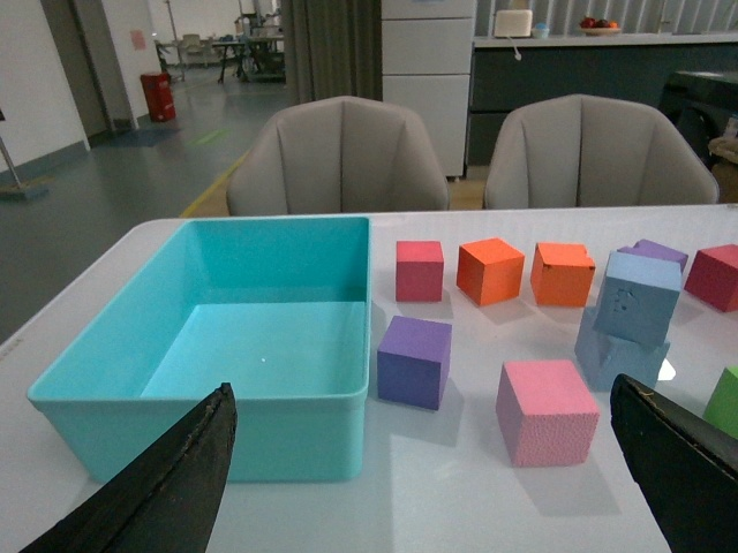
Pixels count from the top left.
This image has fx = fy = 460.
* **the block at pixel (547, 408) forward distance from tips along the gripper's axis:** 18 cm
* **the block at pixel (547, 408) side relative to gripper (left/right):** right
